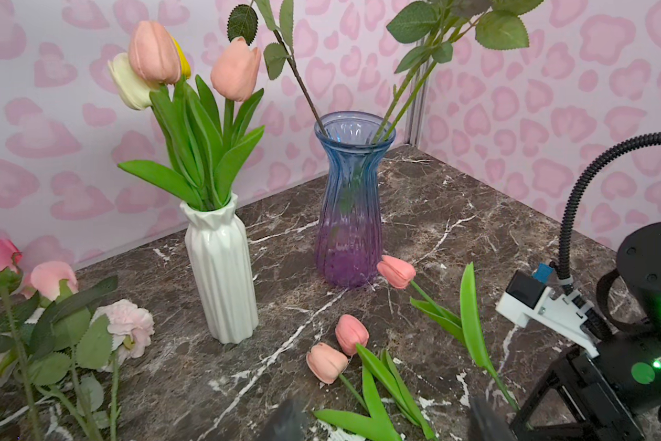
**Based on the photo, which is closer to the gripper's fingertips: the pink tulip seen at (235, 69) or the salmon-pink tulip seen at (390, 268)?**
pink tulip

**Pretend the robot grabs the white vase seen at (214, 235) and brings it to the salmon-pink tulip seen at (390, 268). Does the gripper carry it left or right in the frame?**
right

**Is the purple vase seen at (348, 247) right or left of the gripper's fingertips from this viewpoint?**
left

**If the gripper travels 48 centimeters the way it's pointing, do its fingertips stop short of the point level with the white vase seen at (214, 235)? Return a boolean.**
false

**Against the purple vase seen at (348, 247), is the pink tulip seen at (235, 69) down or up in the picture?**
up

